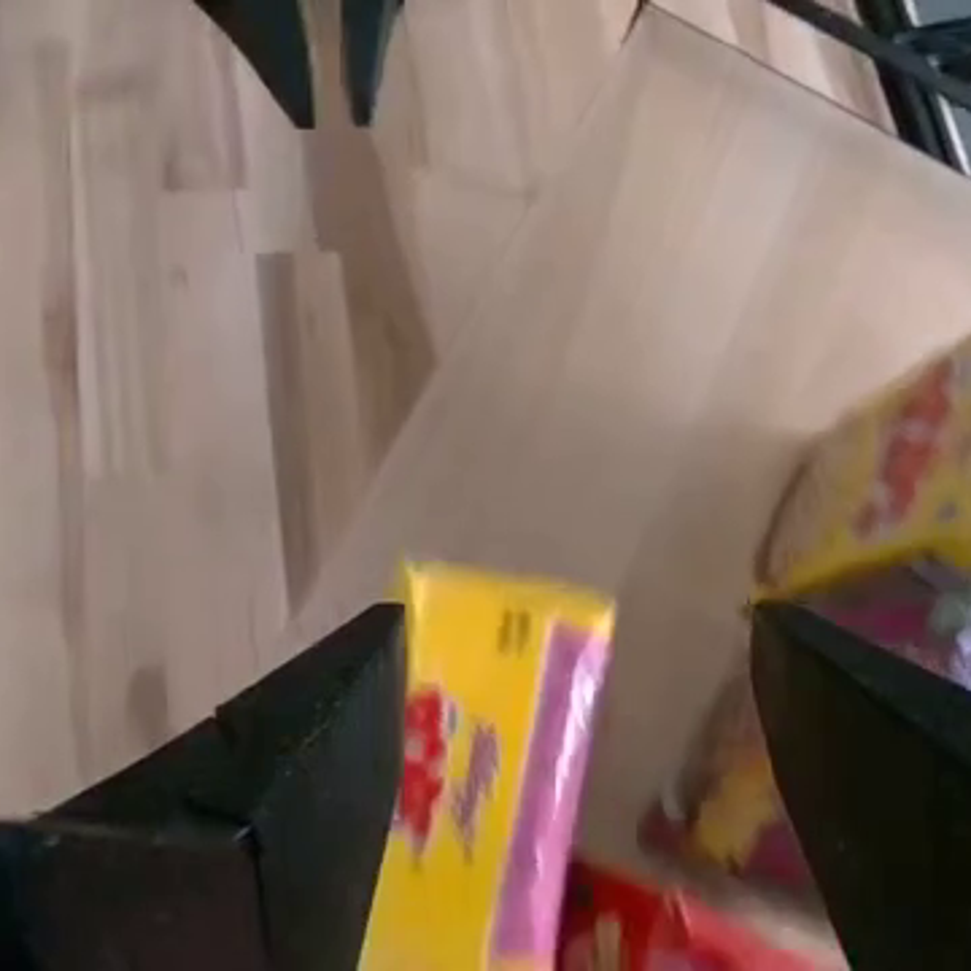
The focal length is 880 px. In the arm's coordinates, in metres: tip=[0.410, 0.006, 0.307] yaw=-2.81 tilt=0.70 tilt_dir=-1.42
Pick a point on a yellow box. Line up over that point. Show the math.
Yellow box: at (492, 783)
Where the gripper would land: (526, 679)
Offset right in the image ≈ -0.006 m
Offset up in the image ≈ -0.017 m
Image right, in the arm's axes = (cos(yaw), sin(yaw)) = (cos(-2.81), sin(-2.81)) = (-0.946, -0.326)
Image up, in the arm's axes = (-sin(yaw), cos(yaw)) = (0.326, -0.946)
Move = offset right · image right + offset up · image up = -0.006 · (-0.946, -0.326) + (-0.017) · (0.326, -0.946) = (0.000, 0.018) m
Goal = tip + move = (0.410, 0.006) + (0.000, 0.018) = (0.410, 0.024) m
Length of the move = √(0.000² + 0.018²) = 0.018 m
Lined up to begin with (within 0.02 m)? 0.018 < 0.02, so yes
